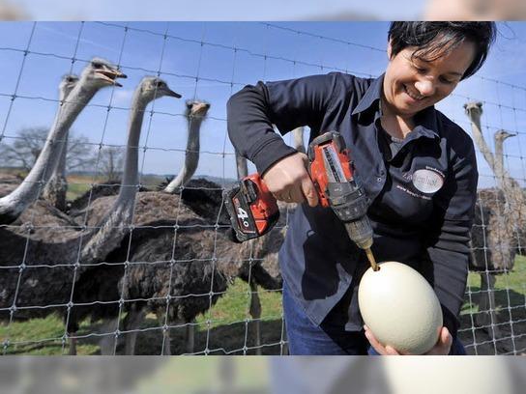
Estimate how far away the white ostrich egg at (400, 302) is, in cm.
71.9
